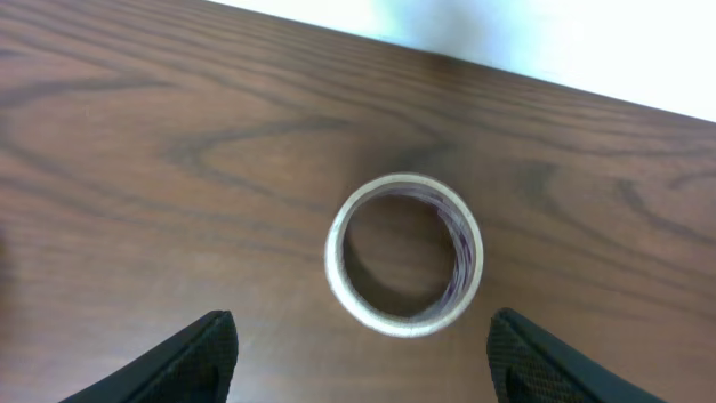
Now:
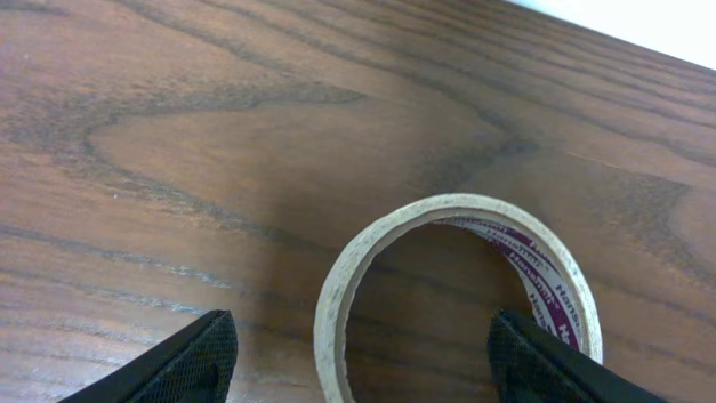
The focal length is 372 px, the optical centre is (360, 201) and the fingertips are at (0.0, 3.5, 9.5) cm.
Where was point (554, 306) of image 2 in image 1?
[461, 237]
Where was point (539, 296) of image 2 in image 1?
[455, 233]
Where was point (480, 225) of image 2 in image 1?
[416, 193]
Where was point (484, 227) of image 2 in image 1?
[419, 194]
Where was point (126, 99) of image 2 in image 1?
[214, 132]
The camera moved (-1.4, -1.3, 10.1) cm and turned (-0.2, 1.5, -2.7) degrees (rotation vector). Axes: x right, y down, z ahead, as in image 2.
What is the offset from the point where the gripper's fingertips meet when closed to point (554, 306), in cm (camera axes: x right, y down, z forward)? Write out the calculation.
In image 1: (461, 237)
Lens distortion: small
With the camera's turn undone = (461, 237) rotated by (0.2, -1.5, 2.7) degrees = (449, 240)
Shift in x = 449 - 554 = -105 px
Pixels from centre = 449 - 360 = 89 px
Depth = (focal length * move right - pixels from centre * move ahead) / shift = (372 * (-1.4) - 89 * 10.1) / (-105) = (-520.8 - 898.9) / (-105) = -1419.7 / (-105) = 13.5 cm
Right of the camera = (x - centre x) * depth / focal length = (554 - 360) * 13.5 / 372 = 7.0 cm
Down from the camera = (y - centre y) * depth / focal length = (306 - 201) * 13.5 / 372 = 3.8 cm
Offset = (right, down, depth) - fingertips = (7.0, 3.8, 13.5) - (0.0, 3.5, 9.5) = (7.0, 0.3, 4.0) cm
If I closed now, would that point be between the fingertips? no
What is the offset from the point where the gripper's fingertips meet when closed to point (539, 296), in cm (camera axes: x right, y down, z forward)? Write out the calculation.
In image 1: (455, 233)
Lens distortion: small
With the camera's turn undone = (455, 233) rotated by (0.2, -1.5, 2.7) degrees = (443, 236)
Shift in x = 443 - 539 = -96 px
Pixels from centre = 443 - 360 = 83 px
Depth = (focal length * move right - pixels from centre * move ahead) / shift = (372 * (-1.4) - 83 * 10.1) / (-96) = (-520.8 - 838.3) / (-96) = -1359.1 / (-96) = 14.2 cm
Right of the camera = (x - centre x) * depth / focal length = (539 - 360) * 14.2 / 372 = 6.8 cm
Down from the camera = (y - centre y) * depth / focal length = (296 - 201) * 14.2 / 372 = 3.6 cm
Offset = (right, down, depth) - fingertips = (6.8, 3.6, 14.2) - (0.0, 3.5, 9.5) = (6.8, 0.1, 4.7) cm
If I closed now, would that point be between the fingertips? no
